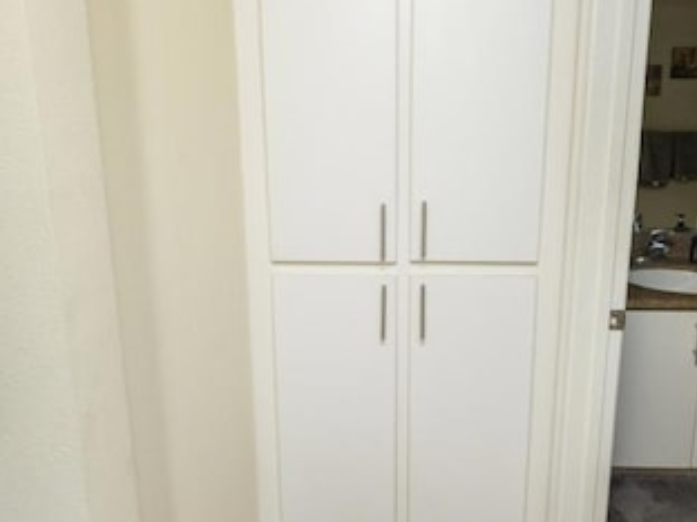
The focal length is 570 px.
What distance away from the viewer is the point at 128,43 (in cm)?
139

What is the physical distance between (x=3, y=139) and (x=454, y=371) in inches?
52.3

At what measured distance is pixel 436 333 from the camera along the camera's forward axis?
1.78 metres

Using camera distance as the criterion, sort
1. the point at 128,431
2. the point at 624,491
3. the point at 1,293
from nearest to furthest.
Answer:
the point at 1,293 < the point at 128,431 < the point at 624,491

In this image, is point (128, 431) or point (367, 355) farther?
point (367, 355)

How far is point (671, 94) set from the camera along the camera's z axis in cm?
233

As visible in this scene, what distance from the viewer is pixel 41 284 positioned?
3.80 feet

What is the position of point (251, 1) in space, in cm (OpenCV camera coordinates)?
(-26, -73, 158)

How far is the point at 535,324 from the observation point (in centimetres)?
173

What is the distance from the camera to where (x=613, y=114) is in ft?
4.63

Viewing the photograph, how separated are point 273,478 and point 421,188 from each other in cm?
109

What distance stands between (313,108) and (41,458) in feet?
3.49

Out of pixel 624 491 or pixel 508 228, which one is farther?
pixel 624 491

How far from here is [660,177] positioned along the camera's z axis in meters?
2.45

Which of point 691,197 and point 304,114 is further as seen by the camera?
point 691,197

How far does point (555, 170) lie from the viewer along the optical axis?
160cm

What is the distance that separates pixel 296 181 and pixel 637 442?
1672mm

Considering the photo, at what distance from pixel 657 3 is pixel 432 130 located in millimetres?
1429

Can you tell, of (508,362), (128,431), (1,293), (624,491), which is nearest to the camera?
(1,293)

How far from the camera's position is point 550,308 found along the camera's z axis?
1.71 metres

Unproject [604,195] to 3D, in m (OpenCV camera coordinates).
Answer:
(0.69, -0.18, 1.47)

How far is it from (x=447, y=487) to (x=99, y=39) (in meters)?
1.64

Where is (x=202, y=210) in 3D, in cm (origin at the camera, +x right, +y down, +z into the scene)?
(-40, -15, 163)
